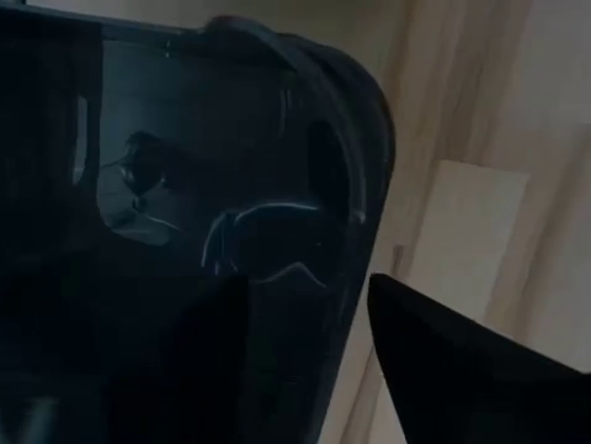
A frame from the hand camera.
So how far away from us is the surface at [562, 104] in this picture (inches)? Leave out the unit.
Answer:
7.2
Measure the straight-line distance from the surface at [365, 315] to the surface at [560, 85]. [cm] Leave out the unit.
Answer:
15.6
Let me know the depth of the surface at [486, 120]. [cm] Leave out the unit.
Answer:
19.5
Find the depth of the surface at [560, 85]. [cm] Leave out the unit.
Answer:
18.1
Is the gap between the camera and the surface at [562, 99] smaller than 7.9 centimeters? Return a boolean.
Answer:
False
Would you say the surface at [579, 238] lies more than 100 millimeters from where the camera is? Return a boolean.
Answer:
True
